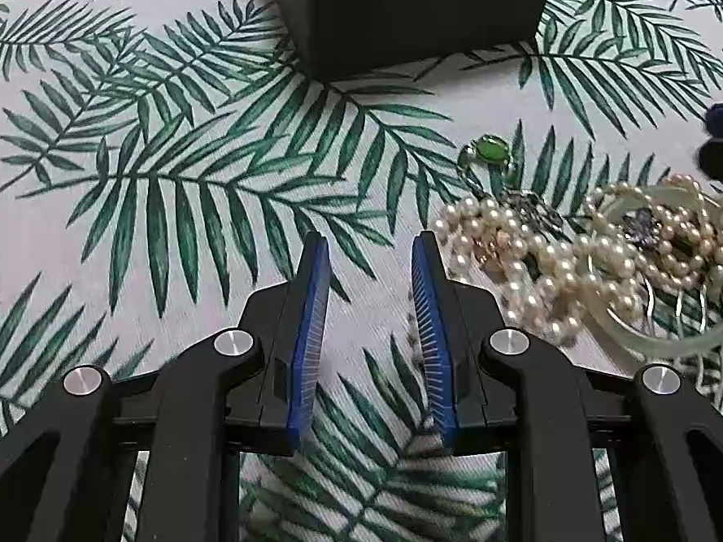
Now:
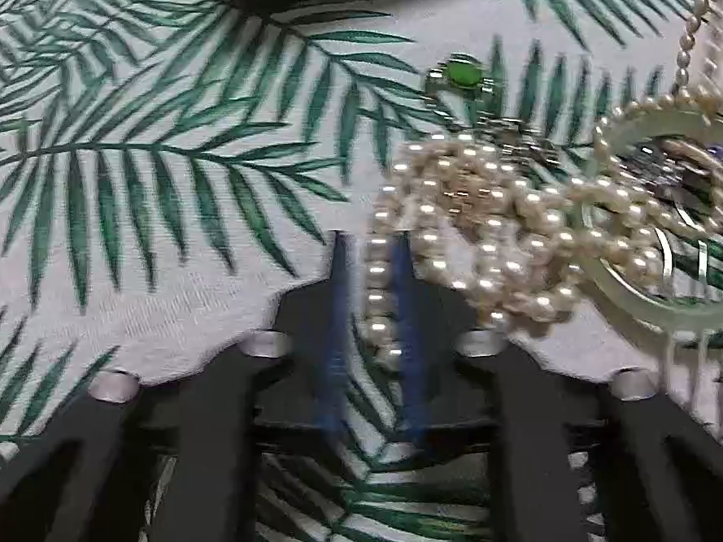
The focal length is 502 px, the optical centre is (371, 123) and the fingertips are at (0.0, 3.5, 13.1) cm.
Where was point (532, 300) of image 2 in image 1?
[546, 325]
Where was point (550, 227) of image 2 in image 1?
[561, 270]
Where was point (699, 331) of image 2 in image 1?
[673, 360]
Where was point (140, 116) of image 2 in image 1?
[216, 157]
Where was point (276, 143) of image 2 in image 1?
[335, 194]
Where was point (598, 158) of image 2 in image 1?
[596, 226]
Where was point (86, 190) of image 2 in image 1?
[166, 215]
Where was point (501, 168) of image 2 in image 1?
[520, 227]
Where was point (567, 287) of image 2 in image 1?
[573, 317]
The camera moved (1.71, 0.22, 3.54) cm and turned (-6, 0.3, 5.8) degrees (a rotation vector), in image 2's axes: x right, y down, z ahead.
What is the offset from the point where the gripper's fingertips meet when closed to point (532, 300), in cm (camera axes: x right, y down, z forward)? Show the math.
Same point in image 1: (546, 325)
Lens distortion: too large to triangulate
Depth by eye ≈ 11.6 cm
Right of the camera ≈ 4.0 cm
Down from the camera ≈ 4.4 cm
From the fingertips = (right, down, depth) − fingertips = (4.0, 4.4, 11.6) − (0.0, 3.5, 13.1) = (4.0, 0.9, -1.5) cm
Between the fingers? maybe
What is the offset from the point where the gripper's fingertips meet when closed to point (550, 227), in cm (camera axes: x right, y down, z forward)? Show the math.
Same point in image 1: (561, 270)
Lens distortion: too large to triangulate
Depth by eye ≈ 12.6 cm
Right of the camera ≈ 4.8 cm
Down from the camera ≈ 2.8 cm
From the fingertips = (right, down, depth) − fingertips = (4.8, 2.8, 12.6) − (0.0, 3.5, 13.1) = (4.8, -0.7, -0.5) cm
Between the fingers? maybe
